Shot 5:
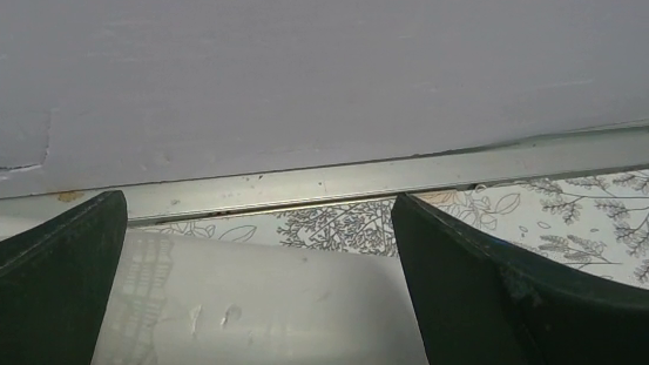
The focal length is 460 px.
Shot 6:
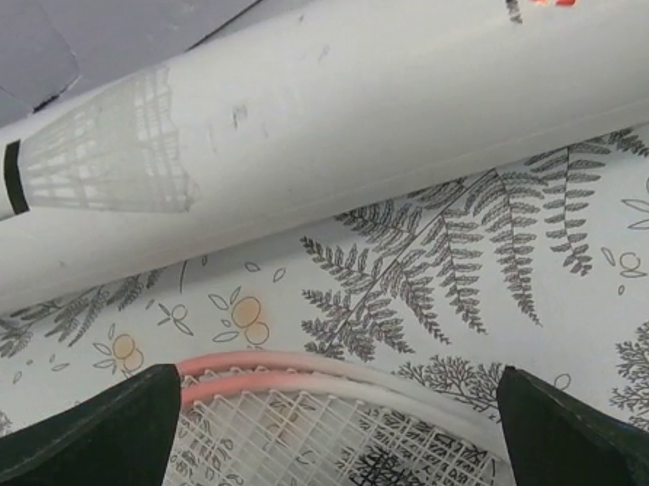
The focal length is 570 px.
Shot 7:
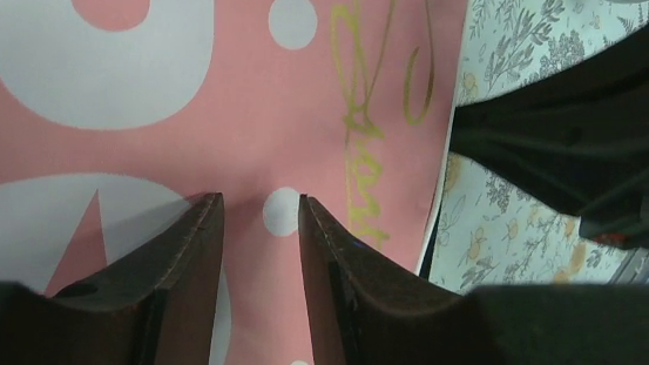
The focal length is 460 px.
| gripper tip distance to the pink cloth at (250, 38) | 2 inches |
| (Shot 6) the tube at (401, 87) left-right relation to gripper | Right |
